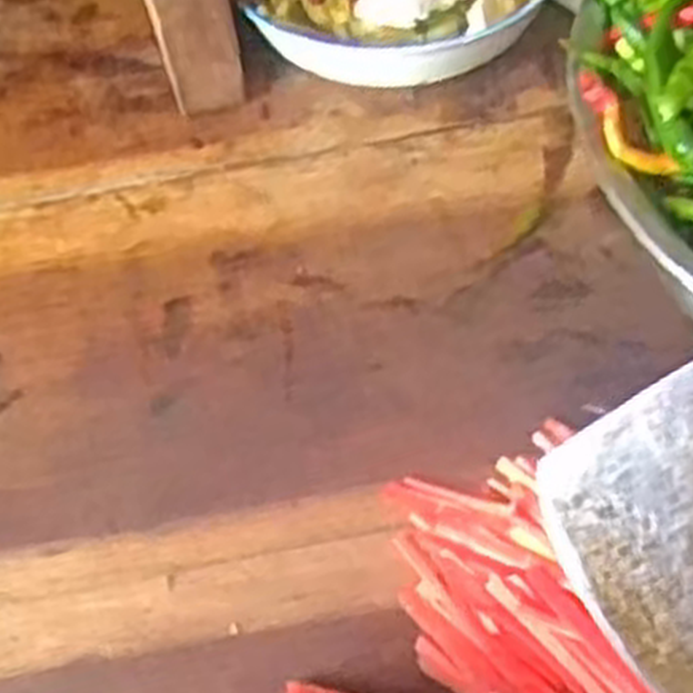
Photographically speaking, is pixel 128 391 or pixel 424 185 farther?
pixel 424 185

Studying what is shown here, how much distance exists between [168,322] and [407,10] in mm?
183

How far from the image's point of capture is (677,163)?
431 millimetres

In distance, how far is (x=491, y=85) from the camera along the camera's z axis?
24.01 inches

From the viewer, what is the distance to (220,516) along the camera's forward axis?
47.4 cm

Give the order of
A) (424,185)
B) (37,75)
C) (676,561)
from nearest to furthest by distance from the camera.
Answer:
(676,561)
(424,185)
(37,75)

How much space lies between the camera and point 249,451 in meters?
0.490

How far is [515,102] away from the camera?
1.970 ft

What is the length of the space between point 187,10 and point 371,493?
0.240m

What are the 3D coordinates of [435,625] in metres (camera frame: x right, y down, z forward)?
(0.034, 0.105, 0.441)

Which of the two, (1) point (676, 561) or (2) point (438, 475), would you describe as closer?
(1) point (676, 561)

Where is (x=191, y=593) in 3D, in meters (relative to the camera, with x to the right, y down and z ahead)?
(-0.060, 0.096, 0.456)

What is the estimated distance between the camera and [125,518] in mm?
477

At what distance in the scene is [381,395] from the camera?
501 millimetres

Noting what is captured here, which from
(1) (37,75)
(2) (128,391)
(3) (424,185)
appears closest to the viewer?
(2) (128,391)

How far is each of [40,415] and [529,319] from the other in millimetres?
215

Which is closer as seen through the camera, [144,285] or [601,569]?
[601,569]

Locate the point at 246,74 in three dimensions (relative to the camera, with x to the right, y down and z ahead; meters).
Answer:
(-0.051, -0.138, 0.611)

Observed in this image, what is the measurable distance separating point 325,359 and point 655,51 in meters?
0.182

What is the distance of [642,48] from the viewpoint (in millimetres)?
454

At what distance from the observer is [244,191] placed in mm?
570

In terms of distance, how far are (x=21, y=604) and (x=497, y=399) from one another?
0.209m

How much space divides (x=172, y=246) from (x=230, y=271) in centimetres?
3.3
